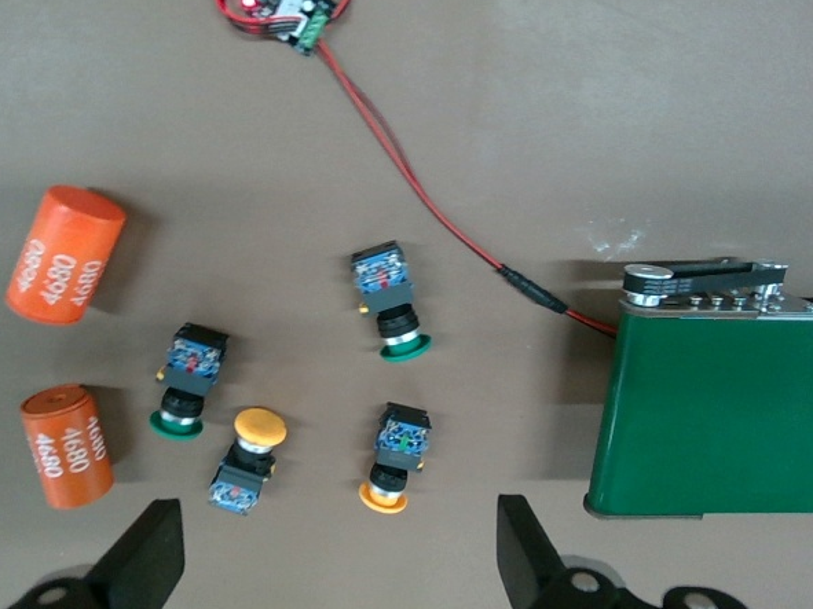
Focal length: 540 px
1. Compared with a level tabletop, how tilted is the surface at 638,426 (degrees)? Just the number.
2
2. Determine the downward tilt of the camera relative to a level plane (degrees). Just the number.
70
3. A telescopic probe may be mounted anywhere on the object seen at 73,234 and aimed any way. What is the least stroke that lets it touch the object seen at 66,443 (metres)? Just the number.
0.062
